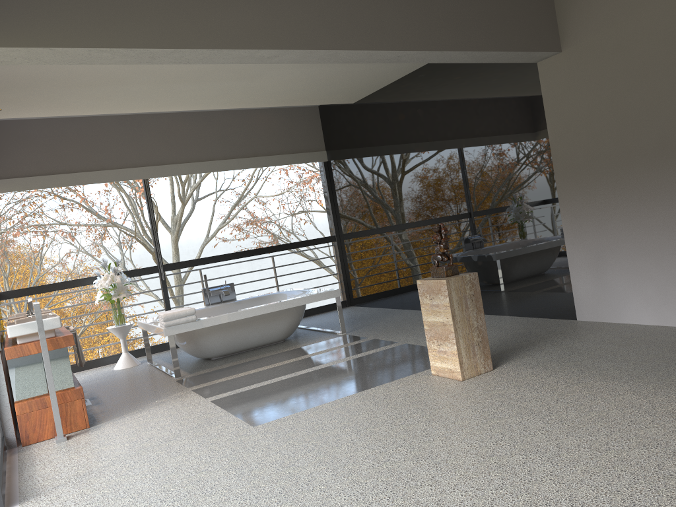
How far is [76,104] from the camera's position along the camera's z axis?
5746 millimetres

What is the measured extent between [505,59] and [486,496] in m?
3.66

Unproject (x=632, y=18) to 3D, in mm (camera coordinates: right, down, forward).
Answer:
(2194, -1707, 4366)

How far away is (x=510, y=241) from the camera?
577 centimetres

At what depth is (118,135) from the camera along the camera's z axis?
23.7 ft

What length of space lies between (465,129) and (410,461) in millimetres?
4089

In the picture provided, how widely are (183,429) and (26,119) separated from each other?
4675mm

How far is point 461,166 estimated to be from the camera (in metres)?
6.20

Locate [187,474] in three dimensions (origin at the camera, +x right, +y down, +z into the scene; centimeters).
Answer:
(-79, 120, 309)

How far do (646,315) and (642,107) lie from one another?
162cm

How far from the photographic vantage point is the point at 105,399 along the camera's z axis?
5222 mm

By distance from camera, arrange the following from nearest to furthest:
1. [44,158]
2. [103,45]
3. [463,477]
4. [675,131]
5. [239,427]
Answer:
1. [463,477]
2. [103,45]
3. [239,427]
4. [675,131]
5. [44,158]

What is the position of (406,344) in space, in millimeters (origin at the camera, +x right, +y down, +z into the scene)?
(630, 896, 5394)

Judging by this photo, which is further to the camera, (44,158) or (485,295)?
(44,158)

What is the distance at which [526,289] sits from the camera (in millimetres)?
5683

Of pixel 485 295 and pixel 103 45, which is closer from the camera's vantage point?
pixel 103 45

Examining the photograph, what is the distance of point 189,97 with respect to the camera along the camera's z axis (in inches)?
243

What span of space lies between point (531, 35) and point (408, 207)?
275cm

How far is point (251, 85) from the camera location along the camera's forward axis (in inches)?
240

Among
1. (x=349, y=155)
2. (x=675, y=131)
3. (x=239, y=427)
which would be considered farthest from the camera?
(x=349, y=155)

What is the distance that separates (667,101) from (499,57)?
1.29 meters

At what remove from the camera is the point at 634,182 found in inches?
179
